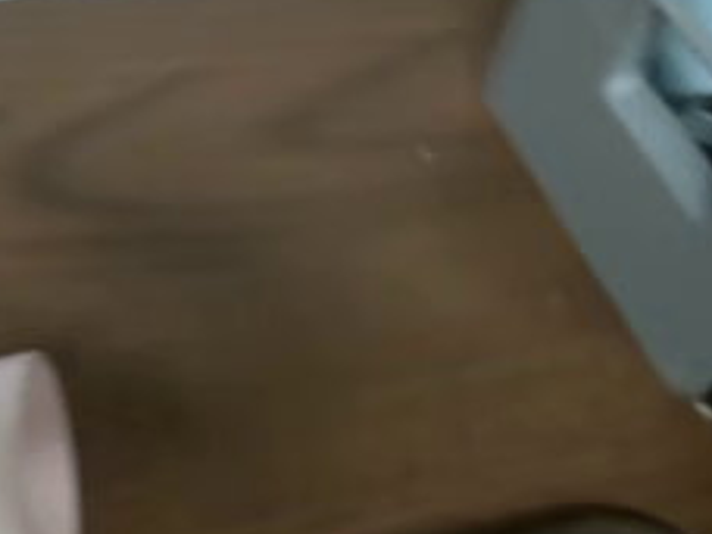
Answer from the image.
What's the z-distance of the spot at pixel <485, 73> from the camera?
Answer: 45 centimetres.
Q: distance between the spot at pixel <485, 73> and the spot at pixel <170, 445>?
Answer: 22 centimetres.
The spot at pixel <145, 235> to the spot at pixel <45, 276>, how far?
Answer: 4 centimetres.
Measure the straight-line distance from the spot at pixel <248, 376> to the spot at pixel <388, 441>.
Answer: 5 centimetres.
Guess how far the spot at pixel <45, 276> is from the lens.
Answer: 36 centimetres.
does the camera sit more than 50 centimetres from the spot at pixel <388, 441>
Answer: No.
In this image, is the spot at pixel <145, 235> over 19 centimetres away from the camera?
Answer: Yes.
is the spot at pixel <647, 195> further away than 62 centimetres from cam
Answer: No.
